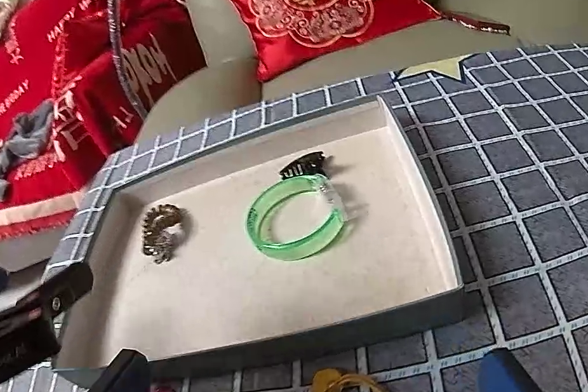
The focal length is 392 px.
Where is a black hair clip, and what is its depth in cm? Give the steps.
Position in the image: (302, 165)
Edge pixels: (283, 167), (325, 162)
Span in pixels = sqrt((325 - 283)**2 + (167 - 162)**2) = 42 px
Physical span ~ 3.4 cm
Distance = focal length * physical span / span in pixels = 392 * 3.4 / 42 = 31.7 cm
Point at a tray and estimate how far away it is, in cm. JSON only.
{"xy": [453, 301], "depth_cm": 19.0}
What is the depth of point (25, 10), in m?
1.11
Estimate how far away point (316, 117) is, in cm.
33.8
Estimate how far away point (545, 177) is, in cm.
25.2
